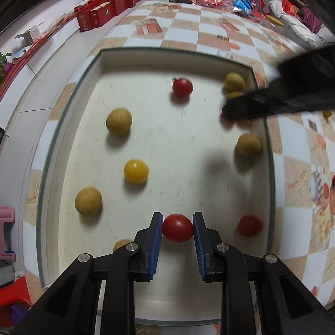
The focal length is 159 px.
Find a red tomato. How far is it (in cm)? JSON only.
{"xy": [178, 228], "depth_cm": 10.9}
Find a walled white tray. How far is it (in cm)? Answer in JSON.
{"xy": [151, 128], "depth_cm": 15.7}
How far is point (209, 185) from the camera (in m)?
0.150
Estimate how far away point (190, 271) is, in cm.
13.1
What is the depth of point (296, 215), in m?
0.156
